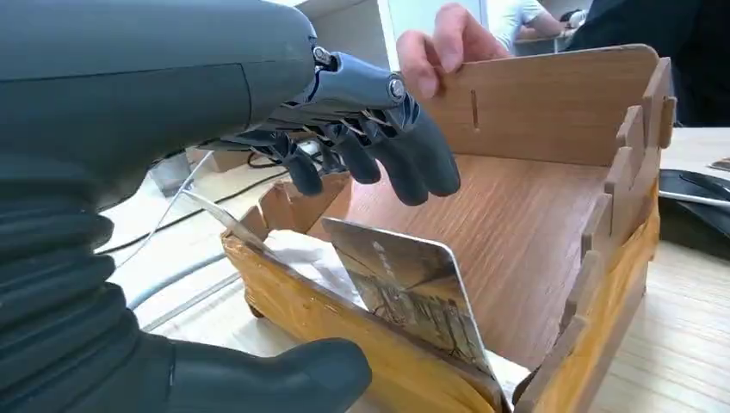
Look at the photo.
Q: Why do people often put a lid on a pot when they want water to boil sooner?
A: The lid traps heat and steam, so less energy escapes and the water heats up faster.
Q: Hey, which is nearer the camera, the spot at pixel x=306, y=203 or the spot at pixel x=466, y=266?
A: spot at pixel x=466, y=266
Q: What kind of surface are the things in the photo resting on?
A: A pale, wood-grain tabletop
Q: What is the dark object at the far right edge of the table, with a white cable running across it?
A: It is a smooth black object that looks like it could be a computer mouse or a similar device, though it is only partly in view.
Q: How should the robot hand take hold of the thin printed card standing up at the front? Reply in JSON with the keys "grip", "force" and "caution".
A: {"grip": "pinch the card's flat faces between thumb and fingertips near its top edge", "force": "light", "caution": "lift it straight out without bending it, and keep clear of the person's hand"}
Q: Is the camera more than 3 inches away from the point near x=413, y=292? (yes/no)
A: yes
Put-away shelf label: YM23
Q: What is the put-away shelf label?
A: YM23
